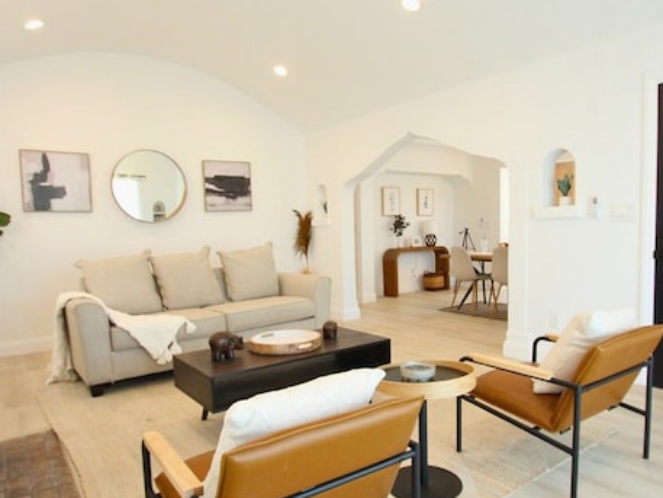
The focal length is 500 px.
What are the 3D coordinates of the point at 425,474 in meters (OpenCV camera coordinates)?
(0.43, 1.03, 2.21)

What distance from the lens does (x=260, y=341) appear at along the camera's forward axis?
3070mm

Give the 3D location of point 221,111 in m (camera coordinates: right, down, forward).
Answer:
(-1.35, -1.69, 6.29)

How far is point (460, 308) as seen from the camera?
22.2ft

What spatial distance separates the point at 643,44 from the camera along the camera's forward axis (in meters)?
3.39

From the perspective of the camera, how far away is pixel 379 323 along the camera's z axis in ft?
19.8

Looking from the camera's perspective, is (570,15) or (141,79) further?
(141,79)

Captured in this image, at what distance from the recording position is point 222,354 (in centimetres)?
291

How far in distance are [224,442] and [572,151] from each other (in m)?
3.58

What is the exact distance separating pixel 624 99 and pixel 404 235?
5.52m

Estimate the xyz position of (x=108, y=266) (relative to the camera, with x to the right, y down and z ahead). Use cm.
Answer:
(-190, 15, 434)

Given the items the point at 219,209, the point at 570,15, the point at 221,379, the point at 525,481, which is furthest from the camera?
the point at 219,209

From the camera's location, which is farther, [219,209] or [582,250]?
[219,209]

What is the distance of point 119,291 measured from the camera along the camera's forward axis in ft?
14.0

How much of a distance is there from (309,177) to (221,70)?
178 centimetres

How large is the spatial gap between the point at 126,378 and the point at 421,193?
21.4 ft

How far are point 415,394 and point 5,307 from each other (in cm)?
465

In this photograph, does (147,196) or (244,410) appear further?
(147,196)

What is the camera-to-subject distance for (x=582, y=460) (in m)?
2.38

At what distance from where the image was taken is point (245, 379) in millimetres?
2734

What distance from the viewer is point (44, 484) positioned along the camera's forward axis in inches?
94.7

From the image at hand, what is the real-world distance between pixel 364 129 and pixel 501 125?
1982mm

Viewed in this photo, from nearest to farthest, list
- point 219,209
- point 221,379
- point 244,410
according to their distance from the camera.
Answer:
point 244,410 < point 221,379 < point 219,209
